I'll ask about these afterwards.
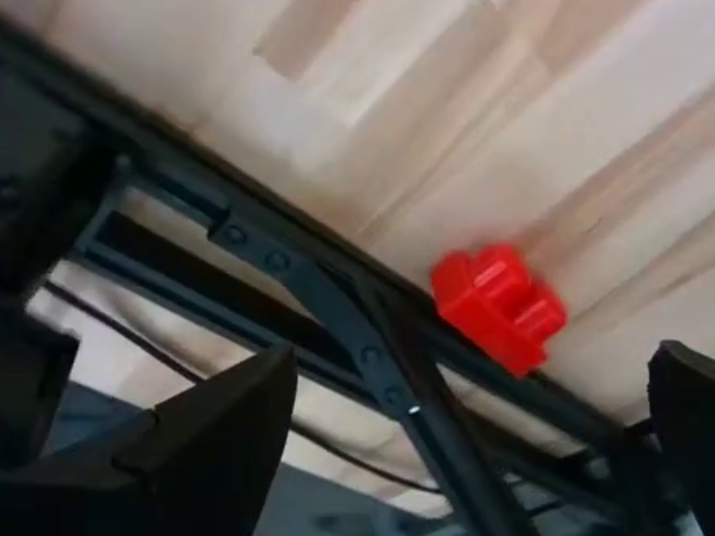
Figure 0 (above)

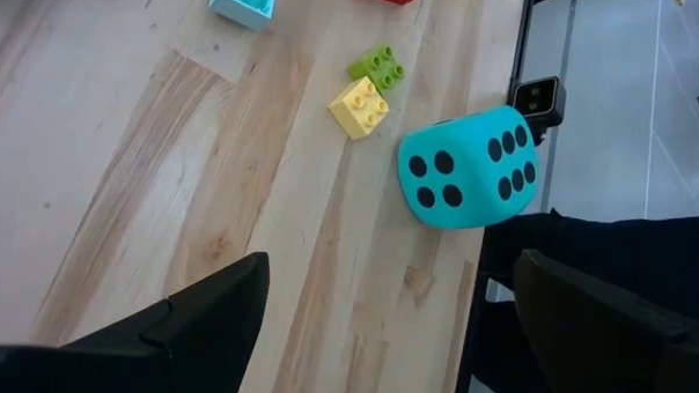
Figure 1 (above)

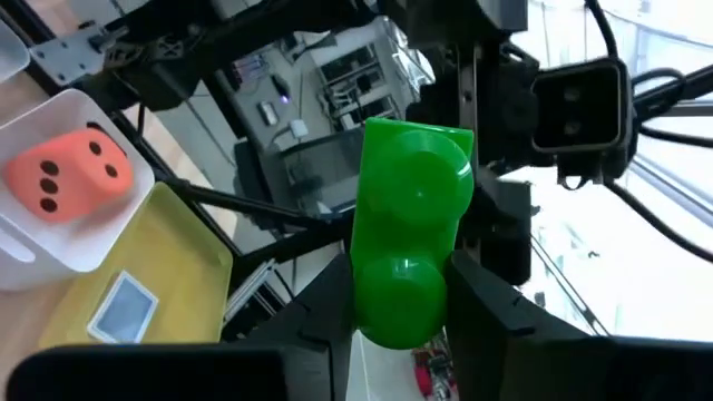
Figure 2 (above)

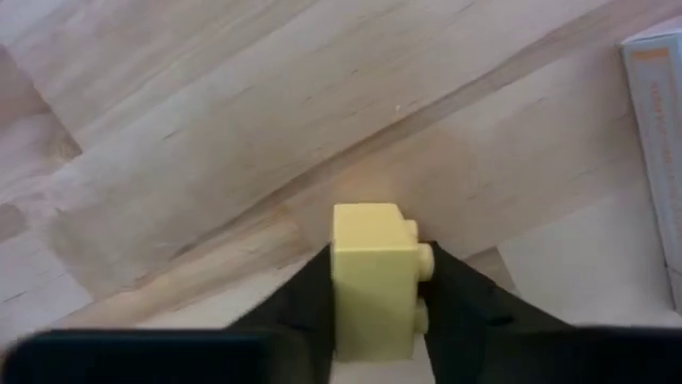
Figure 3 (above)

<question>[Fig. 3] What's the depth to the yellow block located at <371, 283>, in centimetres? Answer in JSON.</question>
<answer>{"estimate_cm": 8.2}</answer>
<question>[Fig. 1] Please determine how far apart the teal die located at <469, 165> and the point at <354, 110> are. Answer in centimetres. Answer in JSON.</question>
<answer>{"estimate_cm": 8.8}</answer>
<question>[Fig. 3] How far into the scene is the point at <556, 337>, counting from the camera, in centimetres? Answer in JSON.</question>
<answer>{"estimate_cm": 4.2}</answer>
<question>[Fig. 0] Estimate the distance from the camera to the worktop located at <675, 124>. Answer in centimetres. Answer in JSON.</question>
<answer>{"estimate_cm": 19.1}</answer>
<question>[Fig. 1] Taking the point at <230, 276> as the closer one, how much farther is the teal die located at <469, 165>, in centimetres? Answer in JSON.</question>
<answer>{"estimate_cm": 16.7}</answer>
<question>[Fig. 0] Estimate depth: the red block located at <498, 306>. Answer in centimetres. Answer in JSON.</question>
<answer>{"estimate_cm": 22.9}</answer>
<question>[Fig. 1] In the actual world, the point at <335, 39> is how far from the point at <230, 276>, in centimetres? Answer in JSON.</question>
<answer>{"estimate_cm": 23.8}</answer>
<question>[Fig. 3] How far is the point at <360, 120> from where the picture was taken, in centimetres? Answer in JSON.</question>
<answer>{"estimate_cm": 10.1}</answer>
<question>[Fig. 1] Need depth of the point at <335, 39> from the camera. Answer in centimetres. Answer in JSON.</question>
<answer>{"estimate_cm": 28.2}</answer>
